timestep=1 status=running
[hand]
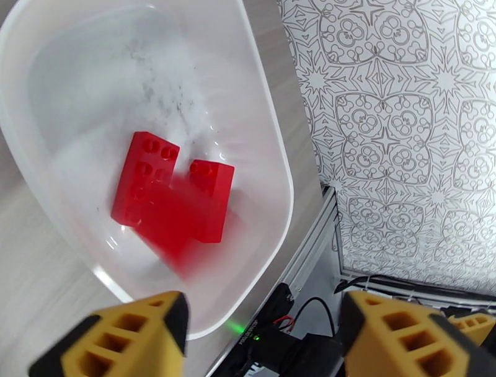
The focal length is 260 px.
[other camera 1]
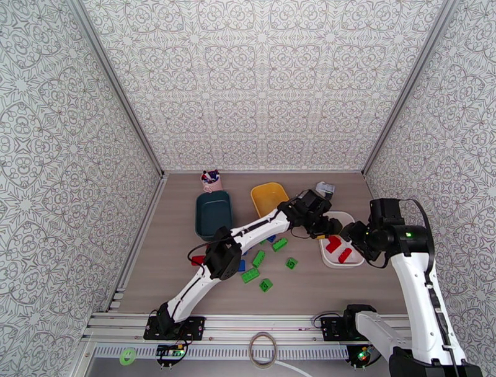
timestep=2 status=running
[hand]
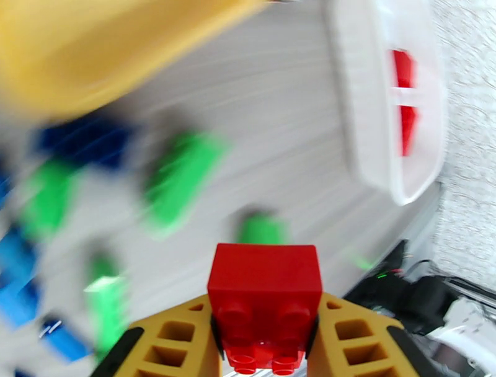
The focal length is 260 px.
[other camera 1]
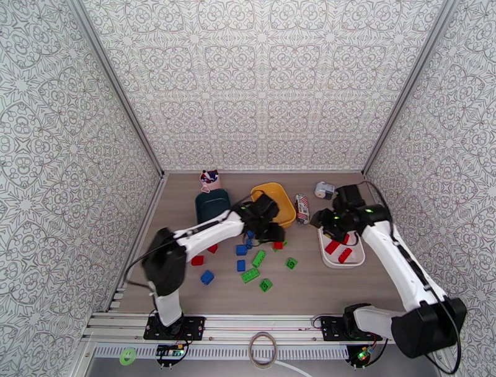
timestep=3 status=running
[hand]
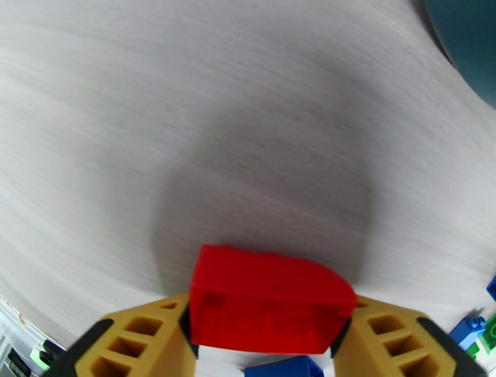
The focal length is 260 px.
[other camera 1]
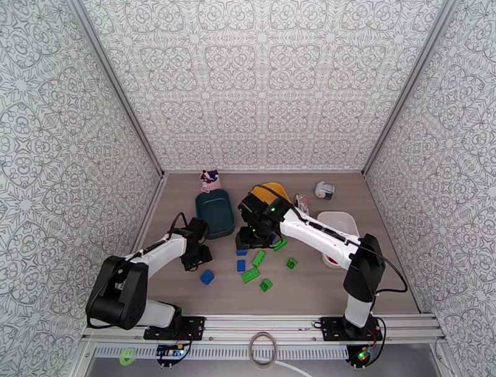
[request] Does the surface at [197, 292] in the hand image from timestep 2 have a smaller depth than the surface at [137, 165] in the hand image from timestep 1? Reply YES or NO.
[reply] NO
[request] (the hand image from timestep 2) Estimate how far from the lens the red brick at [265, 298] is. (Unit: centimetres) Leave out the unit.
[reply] 6.3
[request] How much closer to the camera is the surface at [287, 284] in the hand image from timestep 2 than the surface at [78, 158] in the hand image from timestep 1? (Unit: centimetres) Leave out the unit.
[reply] 7.2
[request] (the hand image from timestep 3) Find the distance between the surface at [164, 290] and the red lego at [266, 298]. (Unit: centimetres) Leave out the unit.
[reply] 5.1
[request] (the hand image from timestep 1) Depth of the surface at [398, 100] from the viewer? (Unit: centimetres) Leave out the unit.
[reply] 32.4
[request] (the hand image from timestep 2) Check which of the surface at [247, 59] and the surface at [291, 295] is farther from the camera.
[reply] surface at [247, 59]
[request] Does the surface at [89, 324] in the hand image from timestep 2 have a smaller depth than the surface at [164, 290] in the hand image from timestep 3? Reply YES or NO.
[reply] NO
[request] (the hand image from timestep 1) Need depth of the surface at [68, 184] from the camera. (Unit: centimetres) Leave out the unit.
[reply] 13.1
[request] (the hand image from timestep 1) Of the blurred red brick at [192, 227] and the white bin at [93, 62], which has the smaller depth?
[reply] white bin
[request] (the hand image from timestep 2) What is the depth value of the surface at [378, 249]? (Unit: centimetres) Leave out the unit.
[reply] 36.6
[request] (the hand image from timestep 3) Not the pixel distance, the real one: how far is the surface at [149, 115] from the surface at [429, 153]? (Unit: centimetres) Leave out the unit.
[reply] 9.1
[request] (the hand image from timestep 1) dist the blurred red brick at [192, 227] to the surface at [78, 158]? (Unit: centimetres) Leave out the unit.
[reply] 10.3
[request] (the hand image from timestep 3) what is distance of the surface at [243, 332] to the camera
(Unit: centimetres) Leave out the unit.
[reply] 6.8
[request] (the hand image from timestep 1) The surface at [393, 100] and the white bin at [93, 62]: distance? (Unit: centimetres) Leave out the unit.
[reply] 37.1
